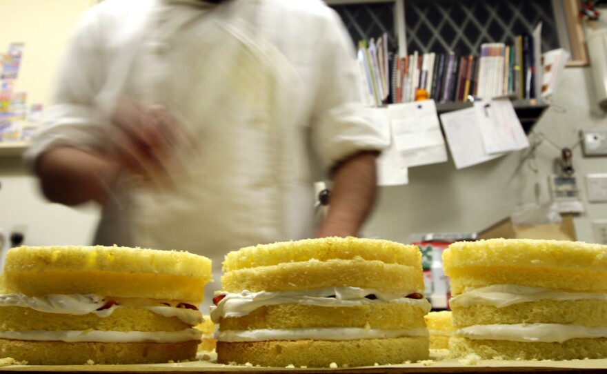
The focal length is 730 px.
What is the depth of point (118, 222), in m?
0.858
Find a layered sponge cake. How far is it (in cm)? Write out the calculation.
Location: (323, 303)
Opposite edges: (213, 308), (426, 301)
Size in pixels = √((426 − 213)² + (308 − 301)²) = 213 px
Real size ≈ 18.0 cm
Distance = focal length × real size / size in pixels = 730 × 18.0 / 213 = 61.7 cm
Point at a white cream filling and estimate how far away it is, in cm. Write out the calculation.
Location: (310, 297)
Opposite edges: (210, 308), (425, 299)
Size in pixels = √((425 − 210)² + (308 − 299)²) = 215 px
Real size ≈ 18.2 cm
Distance = focal length × real size / size in pixels = 730 × 18.2 / 215 = 61.8 cm
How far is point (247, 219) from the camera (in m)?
0.842
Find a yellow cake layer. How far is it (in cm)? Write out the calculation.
Location: (326, 352)
Opposite edges: (219, 354), (428, 350)
Size in pixels = √((428 − 219)² + (354 − 350)²) = 209 px
Real size ≈ 17.3 cm
Distance = focal length × real size / size in pixels = 730 × 17.3 / 209 = 60.4 cm
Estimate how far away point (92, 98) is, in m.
0.893
